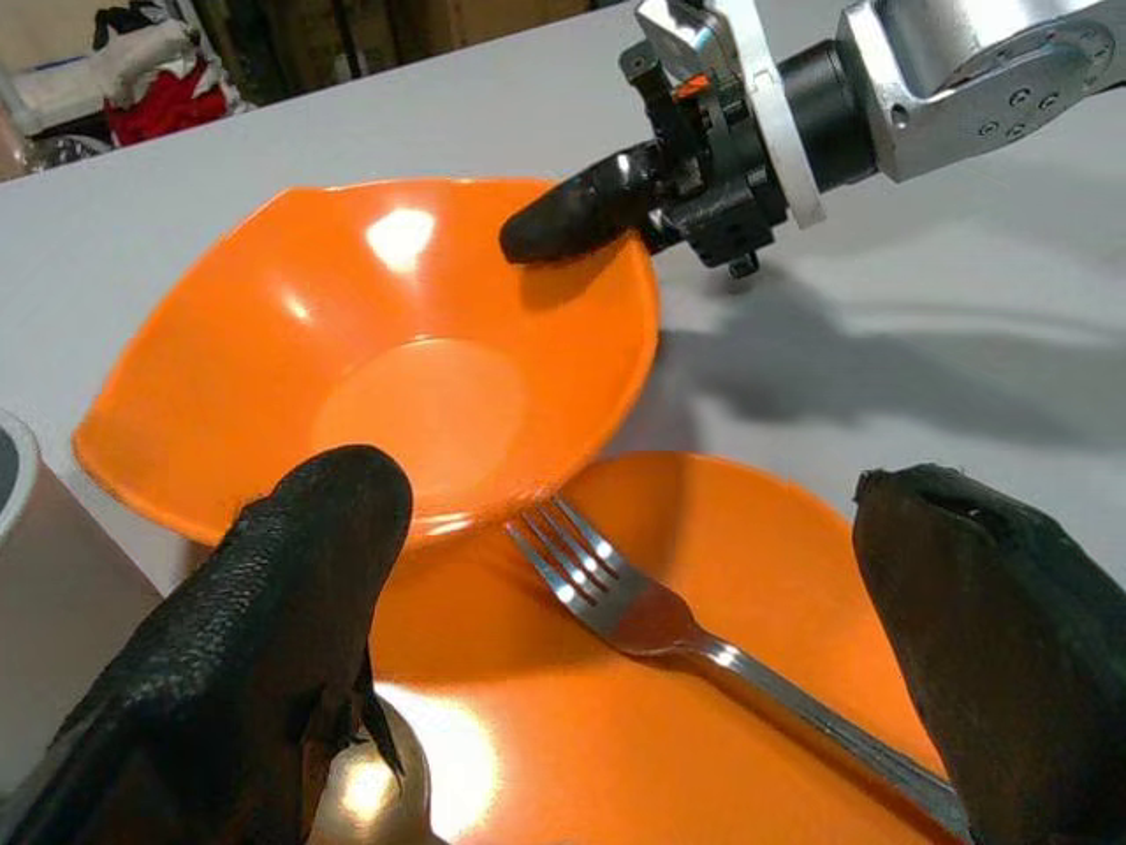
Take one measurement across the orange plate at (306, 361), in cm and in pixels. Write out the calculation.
Physical span ≈ 19.3 cm
Endpoints: (117, 365), (652, 356)
Span in the image = sqrt((652 - 117)^2 + (365 - 356)^2) = 535 px
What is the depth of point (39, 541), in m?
0.163
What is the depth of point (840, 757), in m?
0.201
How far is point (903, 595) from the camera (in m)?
0.089
